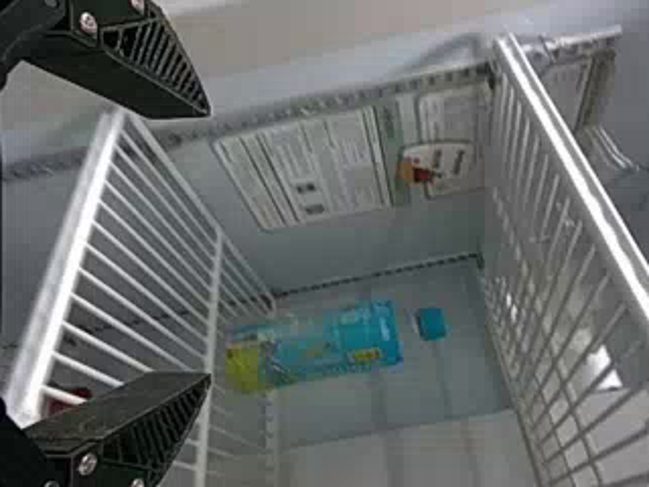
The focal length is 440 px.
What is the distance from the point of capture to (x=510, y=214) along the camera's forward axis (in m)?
0.374

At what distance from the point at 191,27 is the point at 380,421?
0.440 m

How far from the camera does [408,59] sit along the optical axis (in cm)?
32.8

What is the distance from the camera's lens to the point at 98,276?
21.16 inches

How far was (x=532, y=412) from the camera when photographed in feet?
1.406

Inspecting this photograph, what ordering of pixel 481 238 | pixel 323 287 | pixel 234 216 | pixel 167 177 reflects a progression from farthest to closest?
1. pixel 323 287
2. pixel 481 238
3. pixel 234 216
4. pixel 167 177

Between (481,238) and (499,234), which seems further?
(481,238)

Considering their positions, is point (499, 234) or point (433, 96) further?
point (499, 234)

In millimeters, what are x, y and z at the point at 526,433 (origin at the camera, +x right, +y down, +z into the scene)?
(212, 200, 442)

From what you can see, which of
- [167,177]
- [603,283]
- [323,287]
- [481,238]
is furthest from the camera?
[323,287]

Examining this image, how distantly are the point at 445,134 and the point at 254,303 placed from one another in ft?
0.966

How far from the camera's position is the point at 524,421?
0.447m

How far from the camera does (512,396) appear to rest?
1.567 ft

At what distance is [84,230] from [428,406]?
0.407 m

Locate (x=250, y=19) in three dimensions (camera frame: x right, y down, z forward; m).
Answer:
(-0.049, -0.152, 0.302)

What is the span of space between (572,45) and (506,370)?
0.347m

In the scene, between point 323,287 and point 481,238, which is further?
point 323,287

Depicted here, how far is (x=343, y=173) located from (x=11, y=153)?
275 mm

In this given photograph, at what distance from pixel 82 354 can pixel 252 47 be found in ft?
1.684

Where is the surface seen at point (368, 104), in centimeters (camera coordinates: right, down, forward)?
(3.6, -11.4, 35.9)

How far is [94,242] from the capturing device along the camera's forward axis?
1.585 ft

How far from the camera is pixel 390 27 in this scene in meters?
0.308

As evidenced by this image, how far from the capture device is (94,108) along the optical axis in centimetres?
35.3
